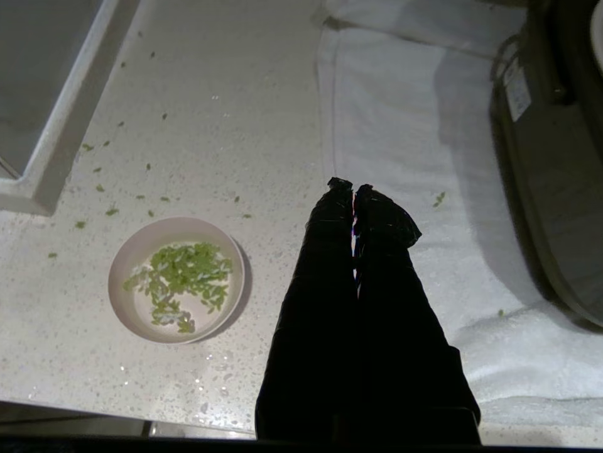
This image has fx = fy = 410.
the counter at (222, 114) depth: 51 cm.
distance camera to the towel at (397, 114): 52 cm.
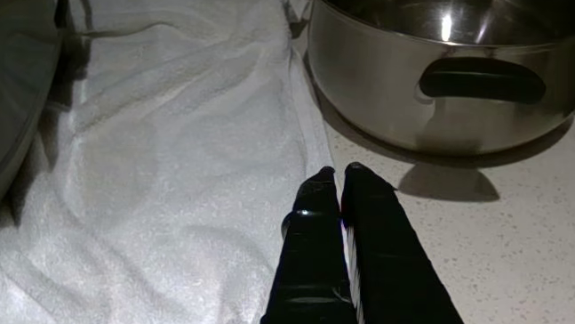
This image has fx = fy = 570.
the steel pan at (464, 21) depth: 58 cm.
distance camera to point (273, 107): 52 cm.
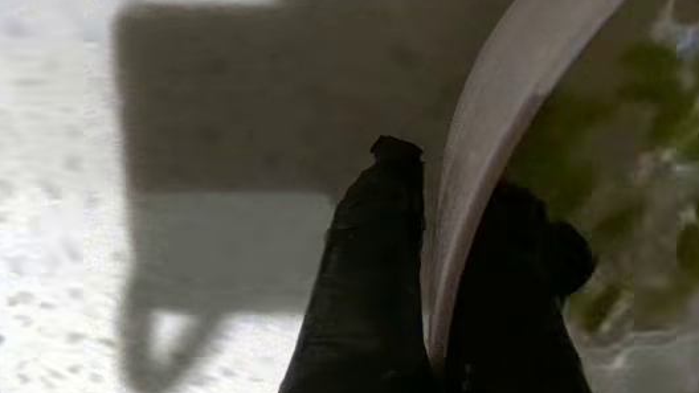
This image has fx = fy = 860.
point (637, 353) depth: 16 cm.
distance camera to point (53, 109): 14 cm.
